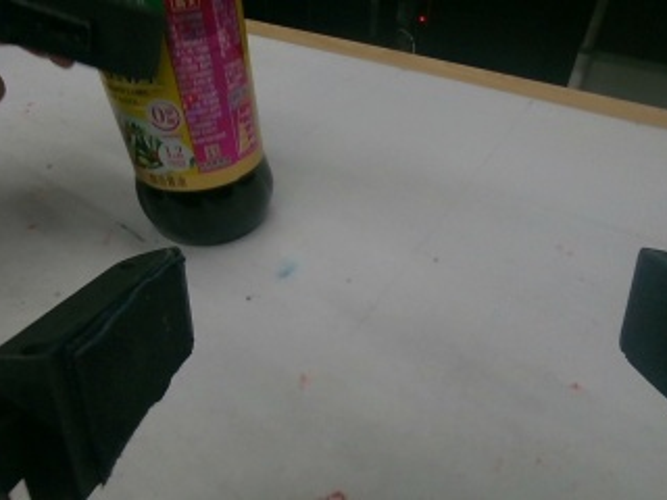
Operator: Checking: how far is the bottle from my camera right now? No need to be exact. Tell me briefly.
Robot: It's roughly 0.19 m from the lens.
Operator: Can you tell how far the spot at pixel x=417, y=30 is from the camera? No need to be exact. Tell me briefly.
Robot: I'd say 1.91 m.
